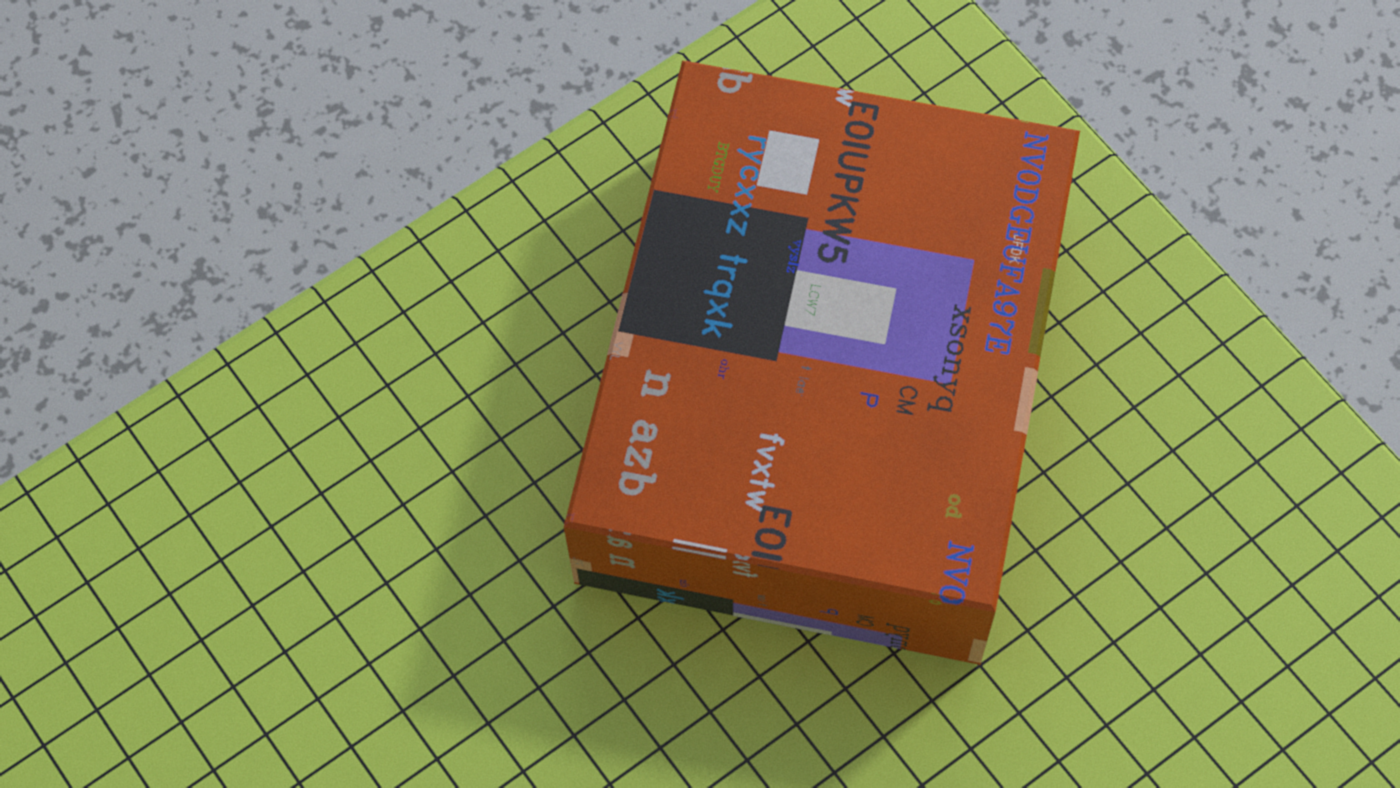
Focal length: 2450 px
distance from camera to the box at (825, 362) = 38.2 centimetres
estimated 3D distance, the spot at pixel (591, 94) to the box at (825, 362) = 85.9 centimetres
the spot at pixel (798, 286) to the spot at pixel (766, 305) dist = 0.6 centimetres
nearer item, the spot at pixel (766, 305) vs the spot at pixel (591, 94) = the spot at pixel (766, 305)
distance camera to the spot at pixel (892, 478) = 37.4 centimetres
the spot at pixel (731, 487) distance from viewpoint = 37.4 centimetres
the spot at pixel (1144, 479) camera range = 40.3 centimetres
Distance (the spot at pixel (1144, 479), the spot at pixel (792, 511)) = 6.7 centimetres
